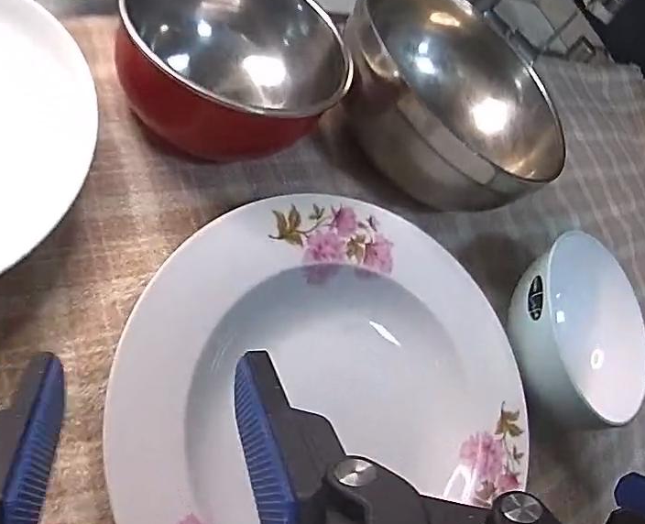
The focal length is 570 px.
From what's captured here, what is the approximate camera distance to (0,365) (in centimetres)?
17.3

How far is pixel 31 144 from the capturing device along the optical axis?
202mm

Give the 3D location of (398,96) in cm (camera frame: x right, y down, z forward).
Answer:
(3.6, -7.2, 24.5)

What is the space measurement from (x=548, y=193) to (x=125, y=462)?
0.362m

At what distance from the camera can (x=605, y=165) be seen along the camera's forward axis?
19.75 inches

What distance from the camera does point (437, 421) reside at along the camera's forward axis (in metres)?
0.257

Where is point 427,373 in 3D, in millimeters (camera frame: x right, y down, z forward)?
(52, 52, 262)

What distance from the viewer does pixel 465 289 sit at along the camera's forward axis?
274 mm

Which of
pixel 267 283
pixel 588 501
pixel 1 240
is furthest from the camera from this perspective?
pixel 588 501

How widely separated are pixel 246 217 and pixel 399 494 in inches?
6.14

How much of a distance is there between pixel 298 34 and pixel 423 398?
7.30 inches

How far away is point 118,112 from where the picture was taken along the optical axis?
0.243 meters

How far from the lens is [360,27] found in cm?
25.6

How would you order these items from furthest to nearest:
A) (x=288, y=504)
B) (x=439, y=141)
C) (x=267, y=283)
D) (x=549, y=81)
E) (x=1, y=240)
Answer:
1. (x=549, y=81)
2. (x=439, y=141)
3. (x=267, y=283)
4. (x=1, y=240)
5. (x=288, y=504)

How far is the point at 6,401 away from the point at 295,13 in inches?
8.74

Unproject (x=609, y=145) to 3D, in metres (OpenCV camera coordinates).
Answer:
(0.312, -0.111, 0.533)

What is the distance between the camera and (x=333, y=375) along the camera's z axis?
0.243 metres

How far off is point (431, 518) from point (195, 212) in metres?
0.187

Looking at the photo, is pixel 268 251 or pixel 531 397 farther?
pixel 531 397

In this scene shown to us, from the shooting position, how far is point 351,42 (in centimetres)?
26.3

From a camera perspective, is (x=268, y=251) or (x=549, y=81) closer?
(x=268, y=251)

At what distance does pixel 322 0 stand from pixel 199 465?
1.227 feet

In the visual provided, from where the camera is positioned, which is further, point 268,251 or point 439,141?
point 439,141
